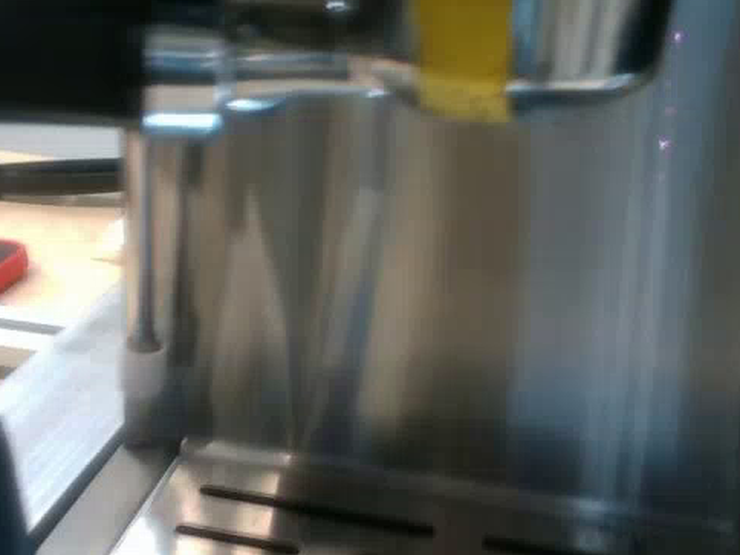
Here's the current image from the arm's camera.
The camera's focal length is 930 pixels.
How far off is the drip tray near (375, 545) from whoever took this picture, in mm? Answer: 242
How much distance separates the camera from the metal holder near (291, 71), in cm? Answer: 18.8
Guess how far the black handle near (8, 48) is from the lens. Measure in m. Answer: 0.169
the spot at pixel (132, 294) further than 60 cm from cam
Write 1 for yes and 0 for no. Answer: 0
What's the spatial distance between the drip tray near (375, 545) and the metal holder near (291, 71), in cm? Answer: 12.4
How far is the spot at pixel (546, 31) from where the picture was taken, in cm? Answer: 14.9
